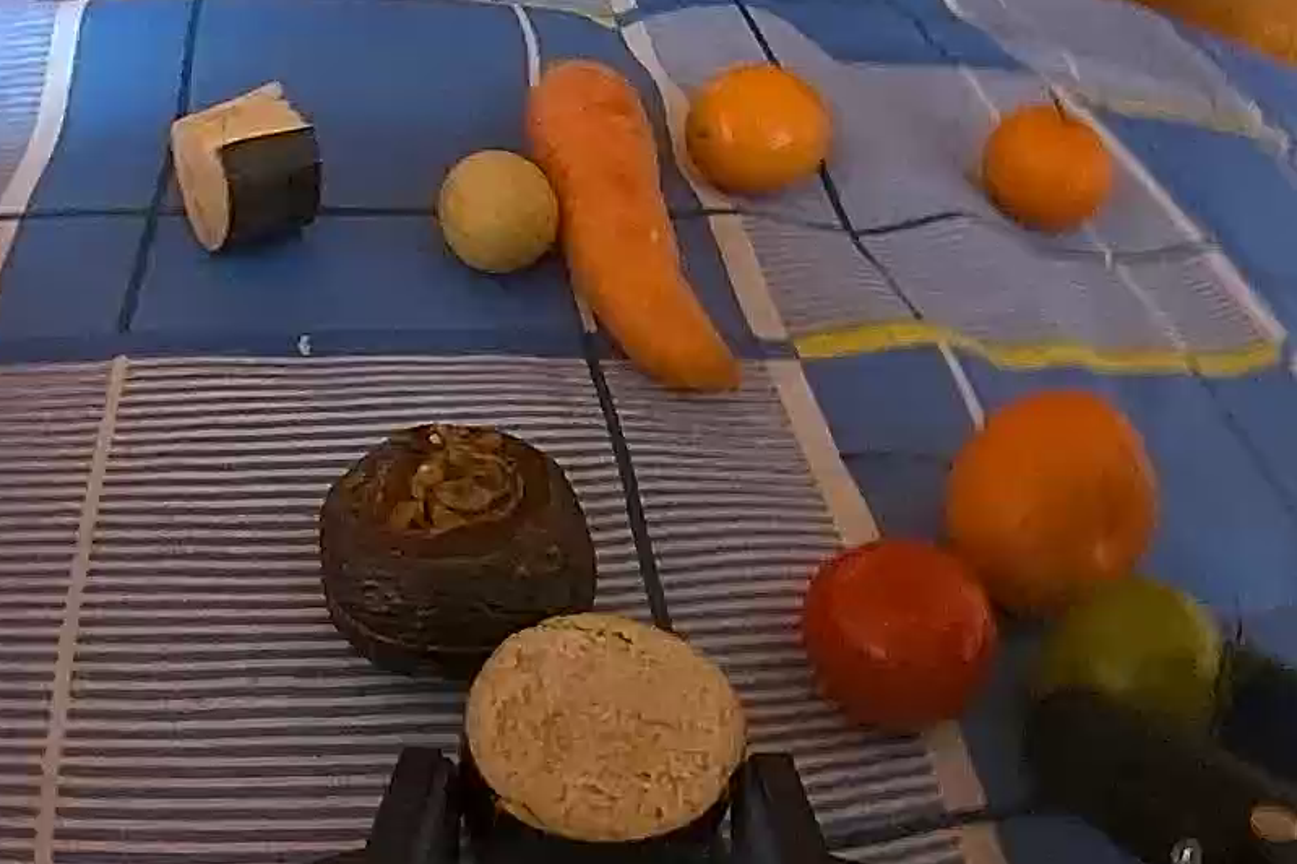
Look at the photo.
**Moving straight at a fixed speed, which of the red tomato at (891, 627) or the carrot would take the camera fewer seconds to touch?**
the red tomato

**To get the red tomato at (891, 627) out of the picture by the longest sideways route, do I slide it left or right?**
left

**Suppose a fan blew on the red tomato at (891, 627) from the side that faces the centre of the picture. Which way would it get pushed, right or left?**
right

